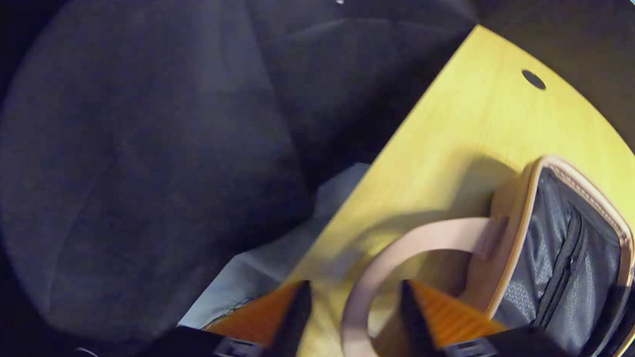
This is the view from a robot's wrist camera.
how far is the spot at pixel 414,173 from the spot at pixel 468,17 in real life 45.2 cm
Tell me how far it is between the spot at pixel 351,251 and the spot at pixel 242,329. 10.8 cm
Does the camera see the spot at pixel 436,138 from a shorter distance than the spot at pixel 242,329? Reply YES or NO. NO
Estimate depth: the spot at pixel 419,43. 40.2 cm
